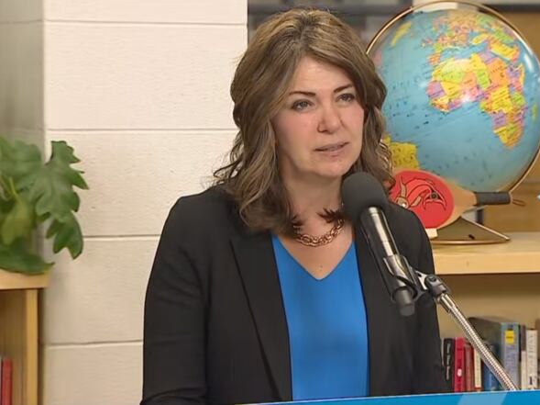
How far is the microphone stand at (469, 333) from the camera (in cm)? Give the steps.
Endpoints: (423, 272), (517, 390)
Actual span ≈ 15.3 cm
Span in pixels = √((517 - 423)² + (390 - 272)²) = 151 px
Focal length ≈ 2440 px
Depth = focal length · actual span / span in pixels = 2440 · 15.3 / 151 = 247.2 cm
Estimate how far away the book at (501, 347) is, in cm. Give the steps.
Endpoints: (468, 316), (519, 386)
Actual span ≈ 15.8 cm
Span in pixels = √((519 - 468)² + (386 - 316)²) = 87 px
Depth = focal length · actual span / span in pixels = 2440 · 15.8 / 87 = 443.1 cm
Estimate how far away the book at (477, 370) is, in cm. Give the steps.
Endpoints: (475, 349), (477, 391)
Actual span ≈ 7.6 cm
Span in pixels = √((477 - 475)² + (391 - 349)²) = 42 px
Depth = focal length · actual span / span in pixels = 2440 · 7.6 / 42 = 441.5 cm
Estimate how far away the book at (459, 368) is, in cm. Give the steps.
Endpoints: (459, 336), (459, 392)
Actual span ≈ 10.1 cm
Span in pixels = 392 - 336 = 56 px
Depth = focal length · actual span / span in pixels = 2440 · 10.1 / 56 = 440.1 cm
